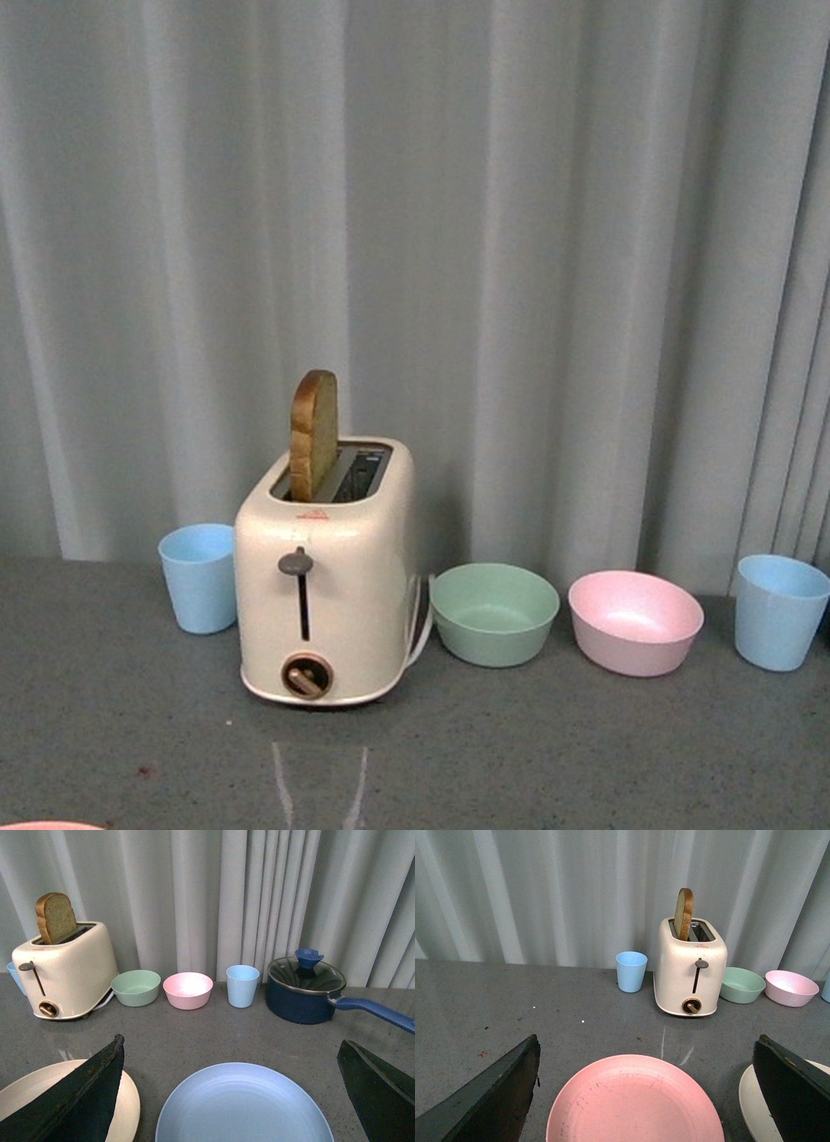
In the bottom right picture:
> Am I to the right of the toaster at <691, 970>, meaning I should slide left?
No
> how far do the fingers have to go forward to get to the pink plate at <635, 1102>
18.0 centimetres
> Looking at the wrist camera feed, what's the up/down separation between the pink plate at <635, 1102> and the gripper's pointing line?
Down: 27.9 centimetres
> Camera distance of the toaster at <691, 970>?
50.6 centimetres
